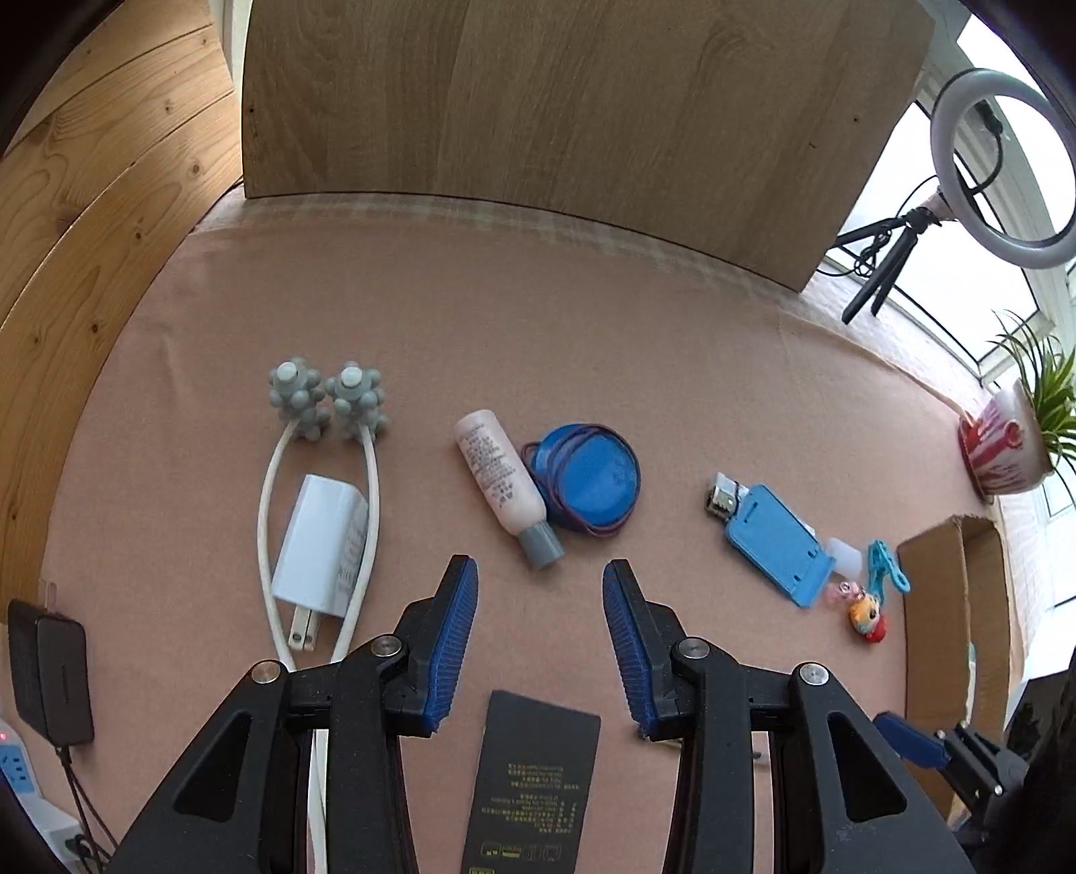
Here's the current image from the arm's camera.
If a cursor that belongs on the white charger plug sat on the small pink bottle at pixel 501,485 instead, which way would it be off, right or left?
right

If the white charger plug slid sideways at a constant speed, which way, right or left, would get it out of the photo sooner?
left

Measuring distance in pixels from the image's bottom edge, which of the small pink bottle at pixel 501,485 or the black card at pixel 530,783 is closer?
the black card

